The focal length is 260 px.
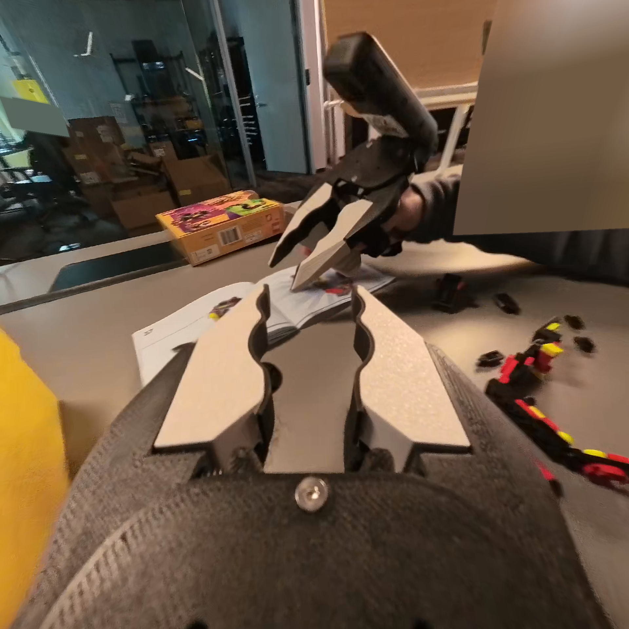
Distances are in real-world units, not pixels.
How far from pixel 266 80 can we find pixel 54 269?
15.004ft

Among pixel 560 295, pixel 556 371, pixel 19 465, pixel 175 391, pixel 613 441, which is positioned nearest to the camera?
pixel 175 391

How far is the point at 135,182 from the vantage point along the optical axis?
2213mm

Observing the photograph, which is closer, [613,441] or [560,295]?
[613,441]

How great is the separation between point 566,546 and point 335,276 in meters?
0.286

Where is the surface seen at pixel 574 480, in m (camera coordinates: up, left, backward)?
(-0.090, -0.140, -0.142)

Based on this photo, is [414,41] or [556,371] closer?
[556,371]

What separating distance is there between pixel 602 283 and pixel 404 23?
1.398ft

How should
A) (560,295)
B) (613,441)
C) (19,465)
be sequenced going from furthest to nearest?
(560,295) → (613,441) → (19,465)

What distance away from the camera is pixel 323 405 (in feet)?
0.620

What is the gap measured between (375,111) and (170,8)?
5.334m

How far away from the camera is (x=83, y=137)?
2.797 m

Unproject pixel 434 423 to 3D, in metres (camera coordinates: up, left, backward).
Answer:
(-0.028, -0.031, -0.067)

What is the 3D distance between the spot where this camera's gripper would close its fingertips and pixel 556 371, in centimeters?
19.4

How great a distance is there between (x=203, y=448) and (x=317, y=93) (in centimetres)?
458.2

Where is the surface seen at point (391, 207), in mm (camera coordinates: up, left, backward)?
(88, -63, -218)

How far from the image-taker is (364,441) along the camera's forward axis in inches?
3.04

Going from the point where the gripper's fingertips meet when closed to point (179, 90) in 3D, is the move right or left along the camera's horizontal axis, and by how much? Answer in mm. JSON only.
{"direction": "left", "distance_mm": 1986}

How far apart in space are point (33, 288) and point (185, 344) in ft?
0.975

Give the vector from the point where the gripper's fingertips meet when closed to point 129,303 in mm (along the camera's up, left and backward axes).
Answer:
(-2, 218, -159)

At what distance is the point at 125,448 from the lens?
2.40 inches

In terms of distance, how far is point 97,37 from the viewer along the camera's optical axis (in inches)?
137.70

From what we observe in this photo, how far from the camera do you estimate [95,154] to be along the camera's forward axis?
2875mm

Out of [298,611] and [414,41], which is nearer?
[298,611]

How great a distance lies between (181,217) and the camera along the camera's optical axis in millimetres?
402

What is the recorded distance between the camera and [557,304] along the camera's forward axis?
0.832 feet

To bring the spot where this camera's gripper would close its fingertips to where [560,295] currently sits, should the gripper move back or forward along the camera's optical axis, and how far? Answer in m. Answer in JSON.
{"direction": "forward", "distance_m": 0.113}
